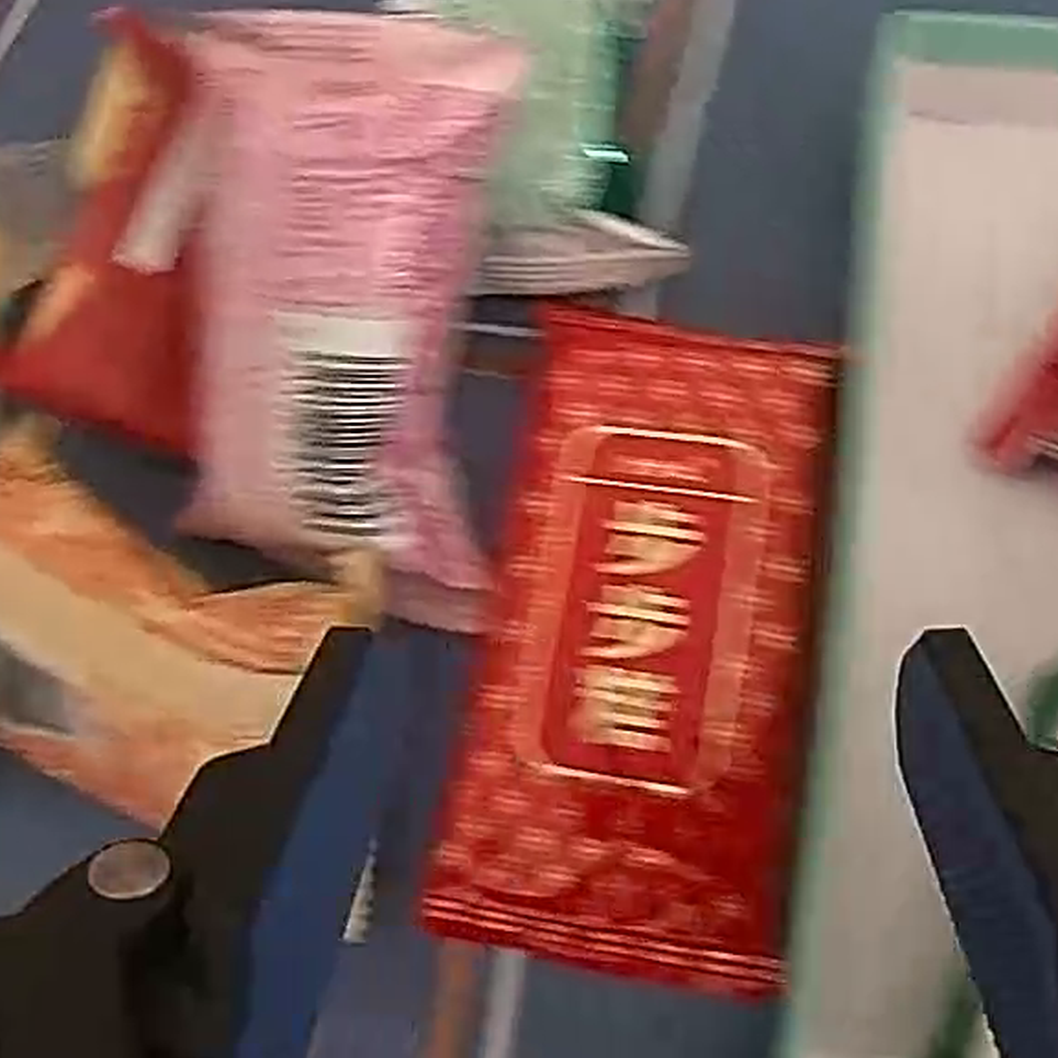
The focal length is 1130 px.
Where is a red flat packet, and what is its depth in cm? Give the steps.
Pixel: (645, 647)
Edge pixels: (489, 625), (810, 678)
Size in the image = √((810 − 489)² + (678 − 625)²) = 325 px
Real size ≈ 5.4 cm
Depth = focal length × real size ÷ size in the image = 1130 × 5.4 ÷ 325 = 18.8 cm
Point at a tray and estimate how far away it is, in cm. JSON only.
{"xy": [882, 245], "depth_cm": 20.7}
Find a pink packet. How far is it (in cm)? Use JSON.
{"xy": [331, 300], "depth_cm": 16.4}
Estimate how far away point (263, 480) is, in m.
0.17
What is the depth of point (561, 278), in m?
0.21
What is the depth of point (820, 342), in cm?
20.4
